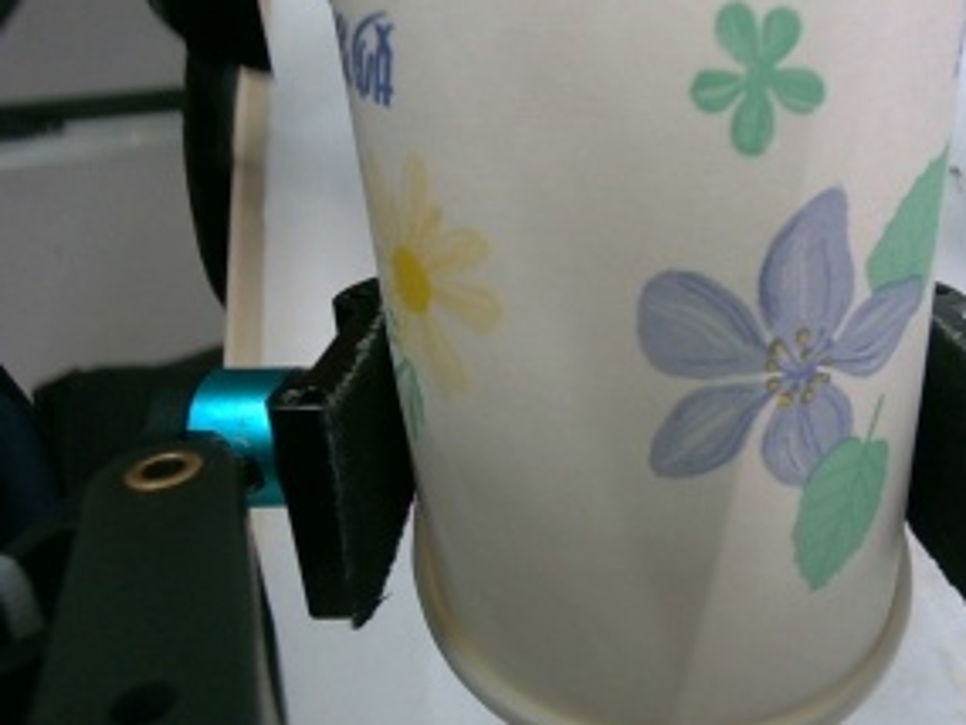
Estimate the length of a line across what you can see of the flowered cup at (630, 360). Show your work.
Actual span ≈ 5.5 cm
Edges: (398, 360), (920, 360)
Span in pixels = 920 - 398 = 522 px
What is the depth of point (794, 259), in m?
0.063
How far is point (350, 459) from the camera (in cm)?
8.3
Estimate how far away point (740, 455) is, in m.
0.070
